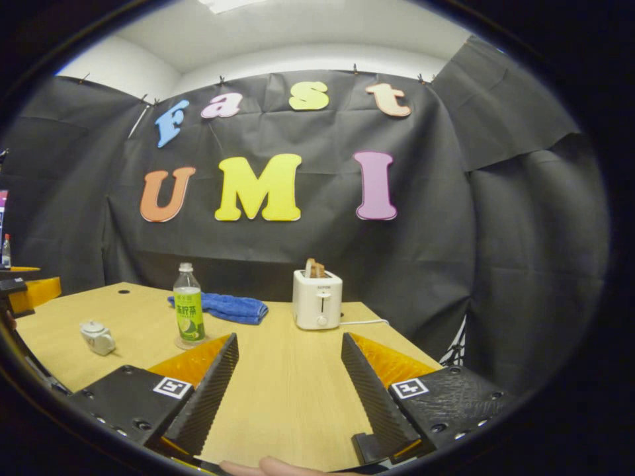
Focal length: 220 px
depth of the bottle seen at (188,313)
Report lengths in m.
The depth is 0.352 meters.
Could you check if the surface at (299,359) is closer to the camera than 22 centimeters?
No
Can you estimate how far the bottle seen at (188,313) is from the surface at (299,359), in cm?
~25.5 centimeters
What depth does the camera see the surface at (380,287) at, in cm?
Maybe 73.7 centimeters.
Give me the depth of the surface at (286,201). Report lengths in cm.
Depth: 78.5 centimeters.
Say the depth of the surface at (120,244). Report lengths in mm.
Estimated at 793 millimeters.
